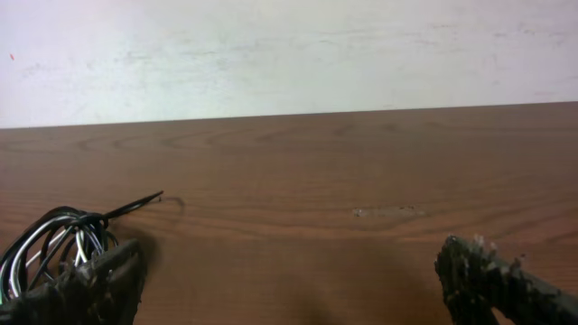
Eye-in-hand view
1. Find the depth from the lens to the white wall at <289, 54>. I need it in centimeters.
Depth: 53.6 cm.
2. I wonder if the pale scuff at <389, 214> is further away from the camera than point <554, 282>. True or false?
true
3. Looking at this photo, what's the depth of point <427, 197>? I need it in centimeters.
Roughly 35.8 cm.
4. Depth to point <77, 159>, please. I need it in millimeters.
Around 553 mm.
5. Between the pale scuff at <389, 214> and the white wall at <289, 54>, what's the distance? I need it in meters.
Straight line: 0.343 m.
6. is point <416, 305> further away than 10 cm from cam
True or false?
true
